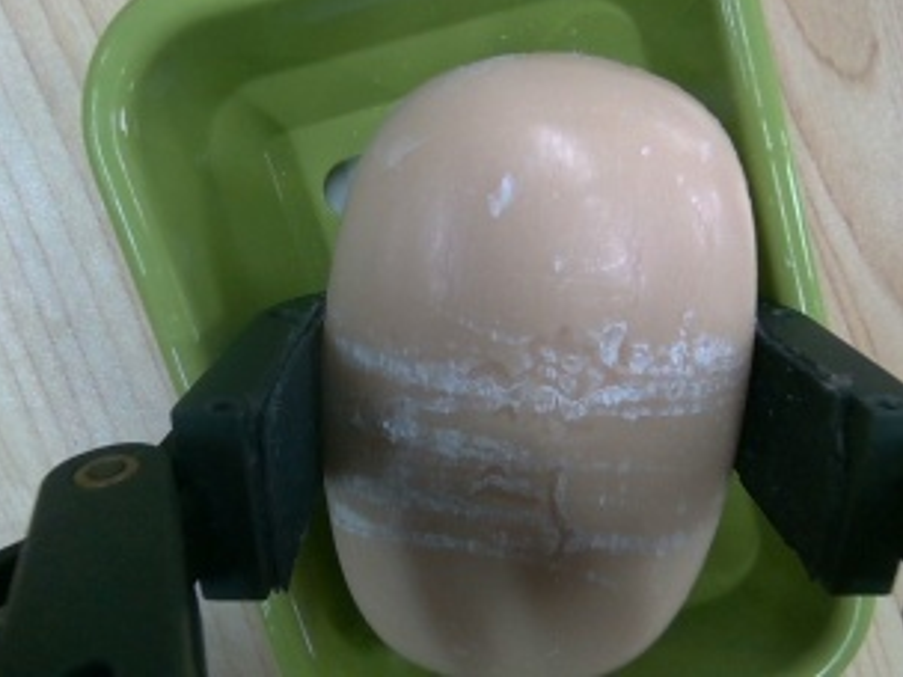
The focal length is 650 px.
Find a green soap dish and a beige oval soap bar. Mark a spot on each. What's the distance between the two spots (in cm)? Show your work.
Green soap dish: pixel (259, 60), depth ≈ 9.9 cm
Beige oval soap bar: pixel (545, 283), depth ≈ 7.4 cm
Offset in the image plane ≈ 5.5 cm
Depth offset = 9.9 − 7.4 = 2.5 cm
Distance = √(offset in the image plane² + depth offset²) = √(5.5² + 2.5²) = 6.0 cm
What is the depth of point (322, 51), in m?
0.103
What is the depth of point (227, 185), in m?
0.108
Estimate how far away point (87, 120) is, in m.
0.086
